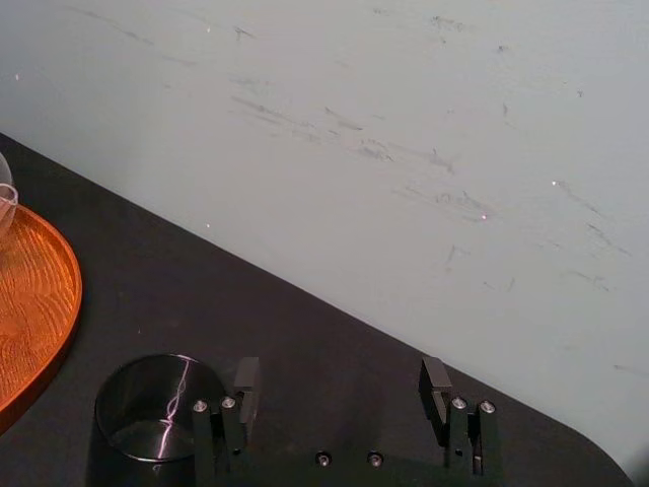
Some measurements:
The spot at pixel 411,417 vs the spot at pixel 366,233: is the first one nearer the camera? Yep.
please estimate depth for the spot at pixel 86,140
Report lengths in millimeters. 472
Estimate the extra distance from the camera to the spot at pixel 62,19 compared with the spot at pixel 581,176. Report lengths in millimeters. 99
